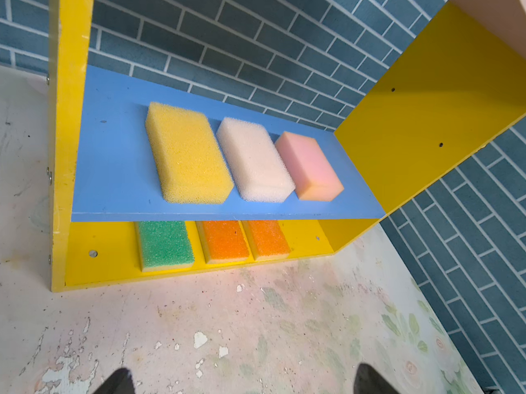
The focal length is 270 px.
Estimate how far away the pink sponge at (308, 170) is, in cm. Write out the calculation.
Physical span ≈ 11.3 cm
Opposite edges: (285, 132), (326, 201)
Span in pixels = √((326 − 285)² + (201 − 132)²) = 80 px
Distance from the camera = focal length × physical span ÷ span in pixels = 270 × 11.3 ÷ 80 = 38.1 cm
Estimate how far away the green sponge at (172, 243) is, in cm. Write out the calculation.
Physical span ≈ 6.7 cm
Opposite edges: (140, 247), (190, 241)
Span in pixels = √((190 − 140)² + (247 − 241)²) = 50 px
Distance from the camera = focal length × physical span ÷ span in pixels = 270 × 6.7 ÷ 50 = 36.2 cm
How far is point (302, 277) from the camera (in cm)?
51.6
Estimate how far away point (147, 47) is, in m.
0.520
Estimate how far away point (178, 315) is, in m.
0.366
